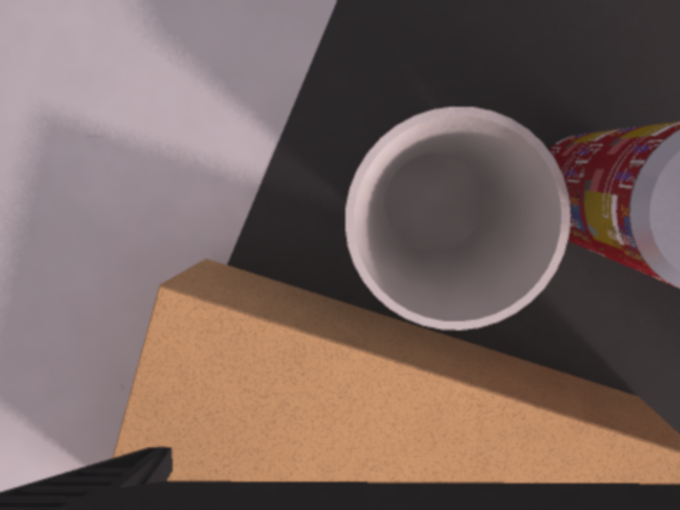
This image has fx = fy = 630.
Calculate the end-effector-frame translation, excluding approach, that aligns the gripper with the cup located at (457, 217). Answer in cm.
The offset is 3.1 cm to the right and 2.2 cm up.
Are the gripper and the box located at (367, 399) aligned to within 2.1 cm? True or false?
False.
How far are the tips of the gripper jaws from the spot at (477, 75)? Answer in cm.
I'd put it at 24.2 cm.
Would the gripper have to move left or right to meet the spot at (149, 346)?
Easy: left.
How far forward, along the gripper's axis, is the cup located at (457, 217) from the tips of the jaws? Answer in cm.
21.7 cm.
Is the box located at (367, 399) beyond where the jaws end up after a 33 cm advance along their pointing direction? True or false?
False.
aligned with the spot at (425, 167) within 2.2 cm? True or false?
False.
